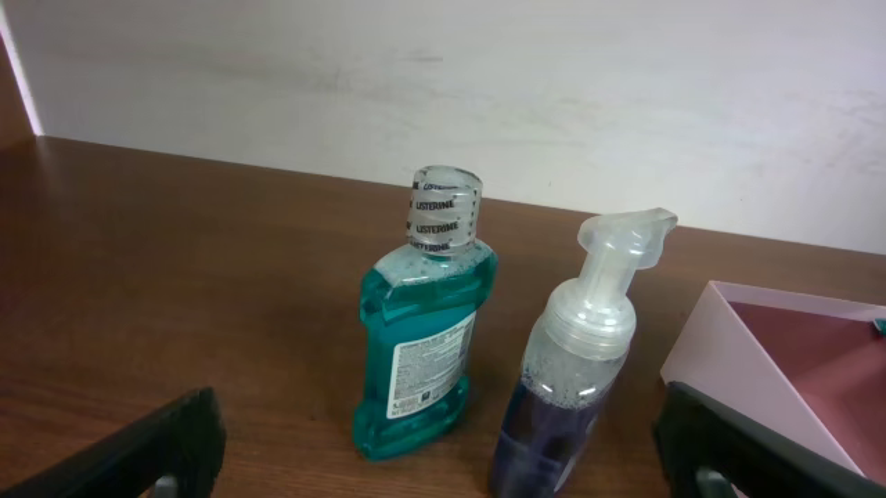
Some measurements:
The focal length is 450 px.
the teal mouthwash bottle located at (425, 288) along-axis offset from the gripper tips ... 11 centimeters.
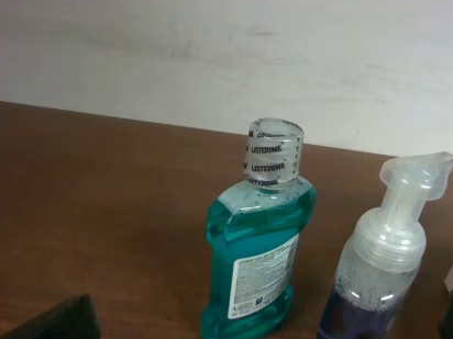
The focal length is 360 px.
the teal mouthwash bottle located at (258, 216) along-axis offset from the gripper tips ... 11 centimeters.
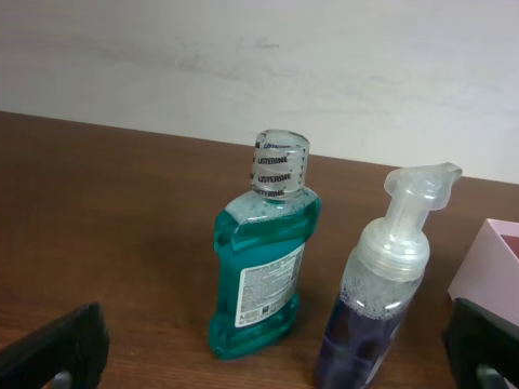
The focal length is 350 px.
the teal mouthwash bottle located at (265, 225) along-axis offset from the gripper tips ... 11 centimeters.
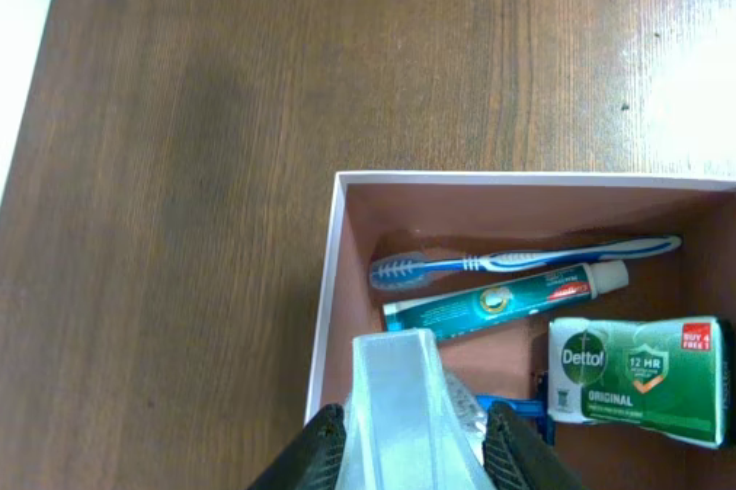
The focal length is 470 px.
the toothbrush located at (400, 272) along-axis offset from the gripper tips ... 19 centimeters.
